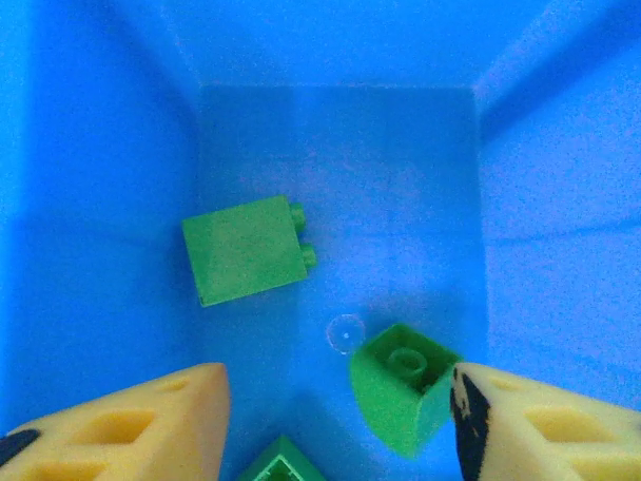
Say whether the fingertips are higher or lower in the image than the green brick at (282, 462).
Higher.
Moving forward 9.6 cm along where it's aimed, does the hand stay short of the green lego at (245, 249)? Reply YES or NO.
NO.
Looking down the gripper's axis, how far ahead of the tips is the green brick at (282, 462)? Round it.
3 cm.
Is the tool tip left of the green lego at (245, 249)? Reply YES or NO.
NO.
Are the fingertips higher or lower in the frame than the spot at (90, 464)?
Higher.
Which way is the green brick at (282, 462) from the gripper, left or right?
Left.
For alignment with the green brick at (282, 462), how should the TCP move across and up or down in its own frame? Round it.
2 cm to the left, 7 cm down.
